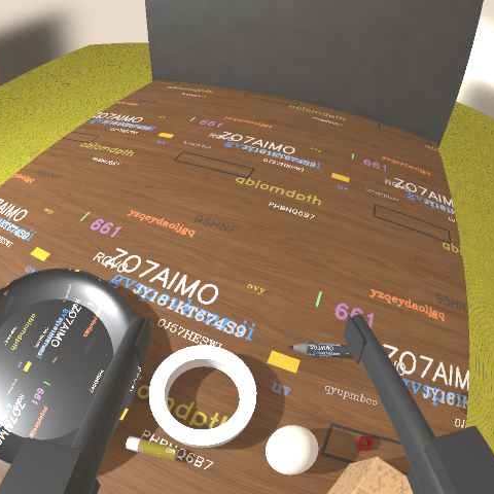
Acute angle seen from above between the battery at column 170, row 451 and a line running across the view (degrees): 7
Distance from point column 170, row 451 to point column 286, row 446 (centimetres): 11.0
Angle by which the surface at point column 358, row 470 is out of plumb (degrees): 0
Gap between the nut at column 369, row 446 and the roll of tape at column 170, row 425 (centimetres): 11.6
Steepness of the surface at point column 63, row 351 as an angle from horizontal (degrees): 0
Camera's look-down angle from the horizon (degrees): 48
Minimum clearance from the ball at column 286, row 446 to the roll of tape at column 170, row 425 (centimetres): 2.6
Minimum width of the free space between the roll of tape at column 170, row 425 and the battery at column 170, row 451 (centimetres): 0.7
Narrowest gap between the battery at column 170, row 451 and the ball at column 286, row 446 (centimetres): 8.5
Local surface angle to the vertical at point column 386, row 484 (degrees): 90
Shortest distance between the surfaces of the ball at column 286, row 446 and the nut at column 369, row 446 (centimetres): 5.1
